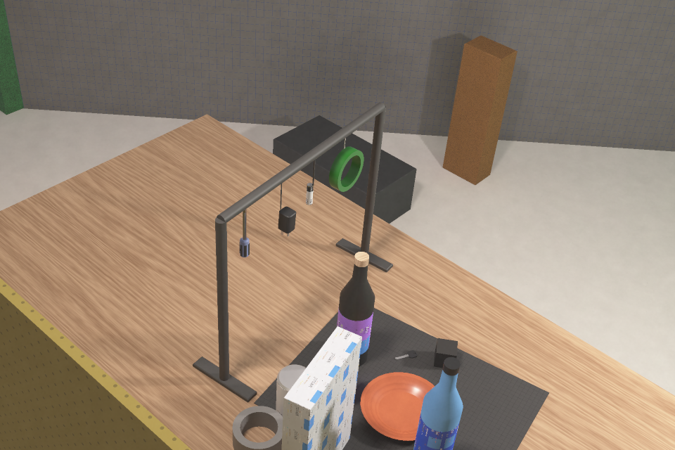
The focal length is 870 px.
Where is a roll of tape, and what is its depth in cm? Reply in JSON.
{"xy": [340, 165], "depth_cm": 187.5}
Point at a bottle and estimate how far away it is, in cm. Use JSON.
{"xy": [441, 411], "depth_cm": 161.5}
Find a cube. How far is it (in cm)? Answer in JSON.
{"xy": [444, 351], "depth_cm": 194.3}
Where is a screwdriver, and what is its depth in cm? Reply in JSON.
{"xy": [244, 240], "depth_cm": 170.7}
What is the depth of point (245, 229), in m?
1.69
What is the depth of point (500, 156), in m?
4.34
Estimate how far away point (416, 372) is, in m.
1.95
